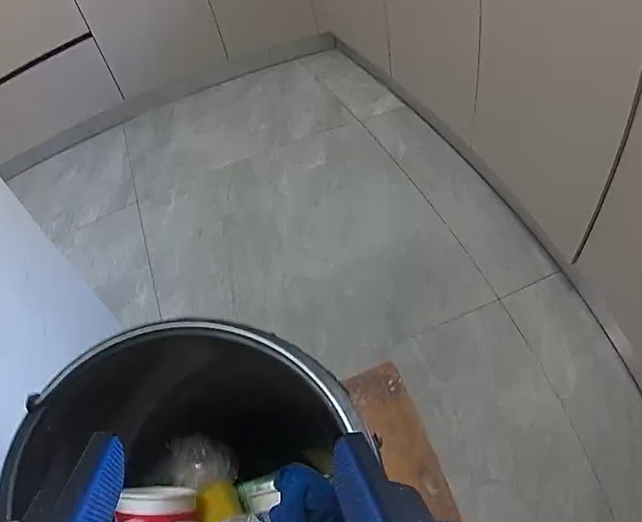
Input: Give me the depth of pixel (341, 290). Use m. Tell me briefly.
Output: Along the camera's viewing axis, pixel (341, 290) is 1.118 m out.
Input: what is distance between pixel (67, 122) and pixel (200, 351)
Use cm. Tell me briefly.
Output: Pixel (67, 122) and pixel (200, 351) are 170.2 cm apart.
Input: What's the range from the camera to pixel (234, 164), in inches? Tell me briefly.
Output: Along the camera's viewing axis, pixel (234, 164) is 57.0 in out.
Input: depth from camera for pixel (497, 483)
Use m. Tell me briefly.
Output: Measured from the camera, pixel (497, 483) is 0.805 m away.
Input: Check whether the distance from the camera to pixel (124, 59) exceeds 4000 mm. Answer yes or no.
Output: No
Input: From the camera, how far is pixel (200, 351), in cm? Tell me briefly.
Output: The distance from the camera to pixel (200, 351) is 29.3 cm.
